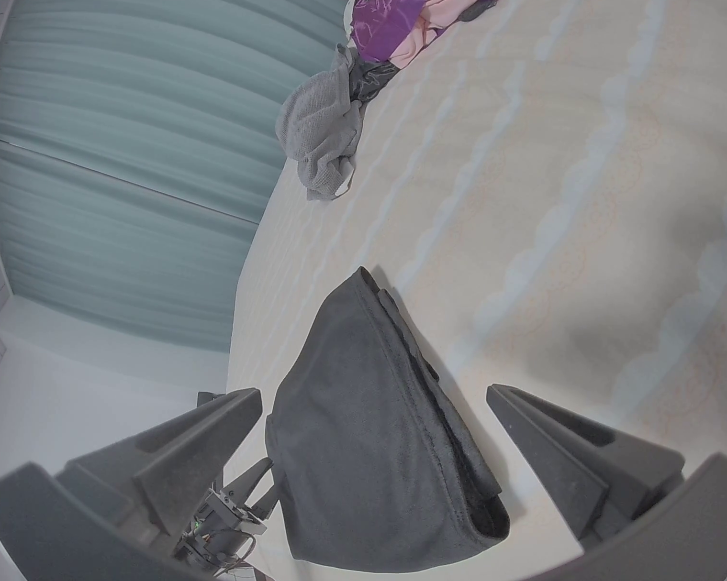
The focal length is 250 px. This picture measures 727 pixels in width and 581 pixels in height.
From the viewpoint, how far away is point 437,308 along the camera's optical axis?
16.2 cm

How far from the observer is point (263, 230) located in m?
1.044

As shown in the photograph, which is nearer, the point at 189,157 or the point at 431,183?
the point at 431,183

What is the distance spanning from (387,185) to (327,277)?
13.9 cm

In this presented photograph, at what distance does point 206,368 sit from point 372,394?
2725 millimetres

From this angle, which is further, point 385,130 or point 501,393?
point 385,130

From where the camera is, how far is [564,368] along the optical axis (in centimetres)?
9.0

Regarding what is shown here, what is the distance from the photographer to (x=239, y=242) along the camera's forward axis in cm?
165.3

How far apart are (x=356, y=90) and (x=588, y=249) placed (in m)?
0.428

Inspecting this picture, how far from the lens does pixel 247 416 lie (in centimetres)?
8.4

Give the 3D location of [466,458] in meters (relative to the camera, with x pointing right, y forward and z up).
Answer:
(0.053, 0.110, -0.088)

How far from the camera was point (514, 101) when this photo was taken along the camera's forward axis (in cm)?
12.8

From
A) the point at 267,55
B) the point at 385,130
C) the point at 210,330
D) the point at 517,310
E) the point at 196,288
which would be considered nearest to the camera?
the point at 517,310

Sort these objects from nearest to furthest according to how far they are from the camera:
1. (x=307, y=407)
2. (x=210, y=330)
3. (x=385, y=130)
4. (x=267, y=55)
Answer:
(x=307, y=407) < (x=385, y=130) < (x=267, y=55) < (x=210, y=330)

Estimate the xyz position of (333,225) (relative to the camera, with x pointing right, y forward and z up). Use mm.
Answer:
(-42, 342, 91)

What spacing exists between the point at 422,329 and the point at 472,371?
48mm

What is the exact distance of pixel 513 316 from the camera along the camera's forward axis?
117mm

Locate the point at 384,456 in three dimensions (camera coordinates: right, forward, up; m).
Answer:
(0.013, 0.147, -0.109)

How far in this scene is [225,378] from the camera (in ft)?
7.533

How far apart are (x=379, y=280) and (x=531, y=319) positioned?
0.450 feet

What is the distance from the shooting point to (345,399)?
0.193 meters

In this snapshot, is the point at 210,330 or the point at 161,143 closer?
the point at 161,143

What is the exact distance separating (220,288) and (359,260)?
1.999 metres
